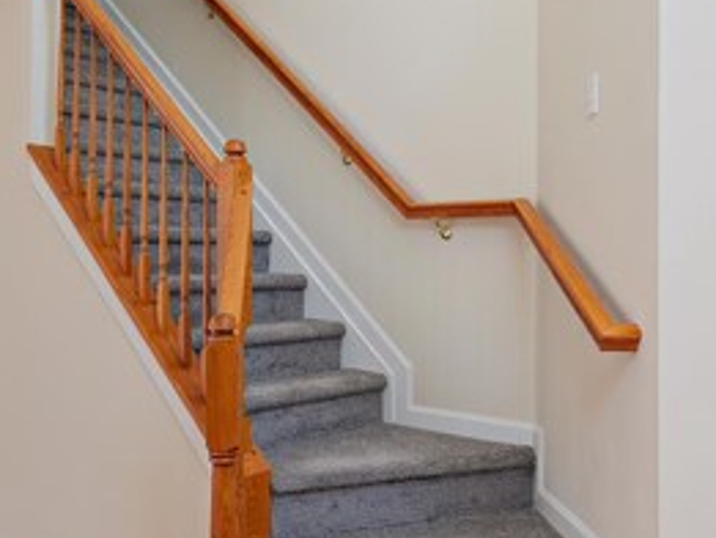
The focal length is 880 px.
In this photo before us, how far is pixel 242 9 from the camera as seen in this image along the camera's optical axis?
4.02 meters

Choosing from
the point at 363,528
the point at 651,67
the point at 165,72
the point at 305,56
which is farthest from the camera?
the point at 165,72

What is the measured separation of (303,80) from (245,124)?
0.41 m

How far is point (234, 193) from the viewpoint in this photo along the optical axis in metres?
2.36

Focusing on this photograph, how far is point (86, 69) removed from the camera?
4.11m

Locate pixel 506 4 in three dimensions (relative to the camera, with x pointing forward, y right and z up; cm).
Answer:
(304, 50, 89)

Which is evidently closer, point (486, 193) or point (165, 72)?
point (486, 193)

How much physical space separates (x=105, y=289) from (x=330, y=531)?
3.50 ft

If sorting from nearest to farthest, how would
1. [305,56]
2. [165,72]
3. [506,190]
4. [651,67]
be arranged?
[651,67], [506,190], [305,56], [165,72]

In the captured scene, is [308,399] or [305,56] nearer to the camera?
[308,399]

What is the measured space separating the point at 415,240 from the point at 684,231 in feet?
4.66

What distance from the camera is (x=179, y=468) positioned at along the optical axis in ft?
8.33

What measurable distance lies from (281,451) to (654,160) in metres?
1.45

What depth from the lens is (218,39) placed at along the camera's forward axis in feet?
13.5

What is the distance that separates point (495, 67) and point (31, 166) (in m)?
1.69

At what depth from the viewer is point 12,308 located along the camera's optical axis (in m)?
3.27

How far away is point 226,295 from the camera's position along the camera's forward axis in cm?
217

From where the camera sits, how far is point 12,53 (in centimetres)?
332

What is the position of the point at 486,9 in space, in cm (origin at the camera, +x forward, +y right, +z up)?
(309, 44, 89)

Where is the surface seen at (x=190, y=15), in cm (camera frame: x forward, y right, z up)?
(428, -81, 121)

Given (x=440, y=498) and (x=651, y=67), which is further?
(x=440, y=498)

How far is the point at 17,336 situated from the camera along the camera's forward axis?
3.25 m

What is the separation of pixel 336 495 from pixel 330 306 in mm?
1107
